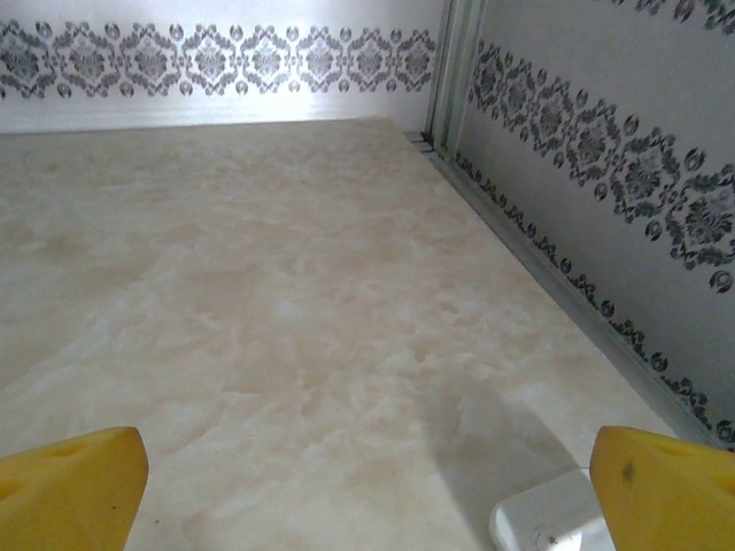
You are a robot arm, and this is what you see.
**depth of pixel column 418, row 72
A) 56 cm B) 34 cm C) 90 cm**
A

**Please tell me the depth of pixel column 146, row 397 as seen from the camera.
A) 43 cm B) 24 cm**
B

**How far is pixel column 287, row 57 away from pixel column 385, row 460?
A) 22 cm B) 95 cm C) 45 cm**
C

